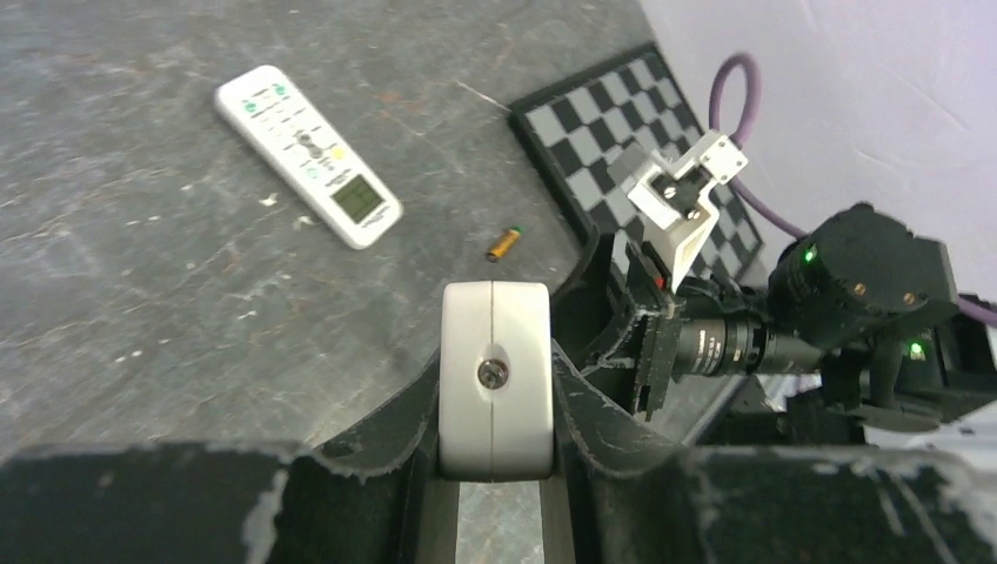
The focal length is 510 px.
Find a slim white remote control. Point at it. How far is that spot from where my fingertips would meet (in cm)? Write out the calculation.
Where the fingertips would meet: pixel (499, 347), depth ≈ 14.9 cm
Slim white remote control: pixel (261, 102), depth ≈ 32.0 cm
Ahead = object depth − fingertip depth = 32.0 − 14.9 = 17.1 cm
Right of the fingertips ≈ -15.3 cm
Down from the fingertips ≈ -13.3 cm
Distance = √(ahead² + right² + down²) = √(17.1² + (-15.3)² + (-13.3)²) = 26.5 cm
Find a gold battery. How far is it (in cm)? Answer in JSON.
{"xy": [510, 235], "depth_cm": 44.0}
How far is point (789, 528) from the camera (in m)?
0.031
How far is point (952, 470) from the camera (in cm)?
3.3
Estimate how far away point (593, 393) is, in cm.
9.9
